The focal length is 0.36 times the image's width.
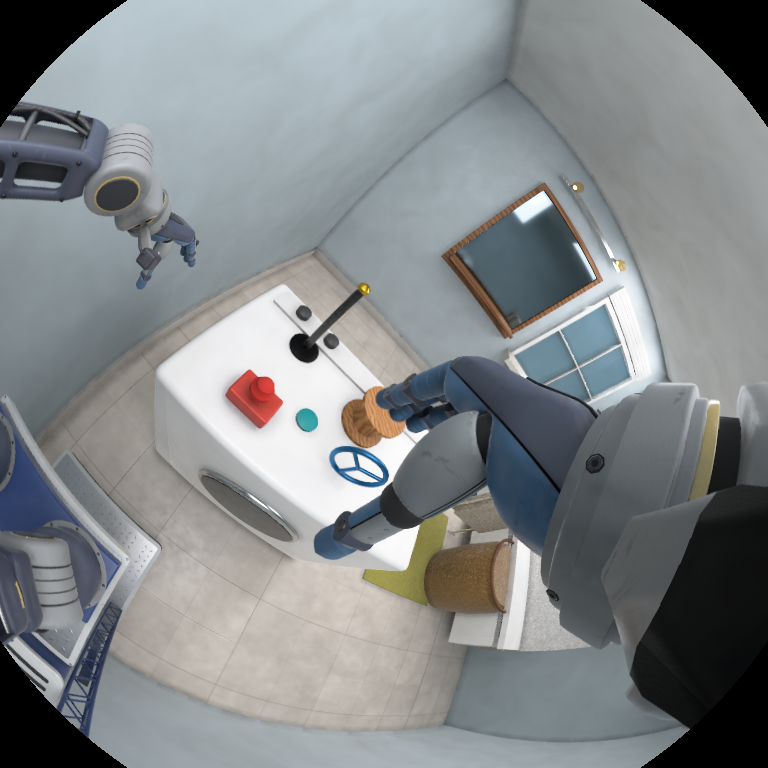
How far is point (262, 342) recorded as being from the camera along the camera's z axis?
2.543ft

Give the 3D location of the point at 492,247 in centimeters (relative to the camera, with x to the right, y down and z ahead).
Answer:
(91.6, -115.2, 203.3)

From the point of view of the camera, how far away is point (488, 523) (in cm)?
185.5

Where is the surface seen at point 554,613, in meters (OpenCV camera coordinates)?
(1.234, 1.661, 1.250)

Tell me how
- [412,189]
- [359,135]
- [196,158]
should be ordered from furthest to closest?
[412,189] > [359,135] > [196,158]

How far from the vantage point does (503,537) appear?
6.198 ft

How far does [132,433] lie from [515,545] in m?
2.582

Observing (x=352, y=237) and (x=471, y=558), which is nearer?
(x=471, y=558)

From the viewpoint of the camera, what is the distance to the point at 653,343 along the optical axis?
6.271 ft

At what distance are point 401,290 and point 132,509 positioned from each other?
267.2 centimetres

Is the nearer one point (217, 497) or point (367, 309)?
point (217, 497)

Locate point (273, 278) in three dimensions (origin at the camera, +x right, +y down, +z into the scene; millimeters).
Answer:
(-922, -880, 2084)

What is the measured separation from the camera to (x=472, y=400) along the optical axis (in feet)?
0.297

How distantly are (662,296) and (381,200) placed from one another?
2.610 metres

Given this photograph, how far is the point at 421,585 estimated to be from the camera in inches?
68.02

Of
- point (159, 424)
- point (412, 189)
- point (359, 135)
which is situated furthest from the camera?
point (412, 189)

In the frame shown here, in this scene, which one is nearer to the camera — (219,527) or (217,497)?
(217,497)

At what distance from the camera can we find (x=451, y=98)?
1.153m

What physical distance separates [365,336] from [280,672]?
2.704 meters

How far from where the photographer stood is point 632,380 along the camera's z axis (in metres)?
2.177

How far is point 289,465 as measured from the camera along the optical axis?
67.5cm

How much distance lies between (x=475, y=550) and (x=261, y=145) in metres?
2.585

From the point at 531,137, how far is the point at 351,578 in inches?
136.14
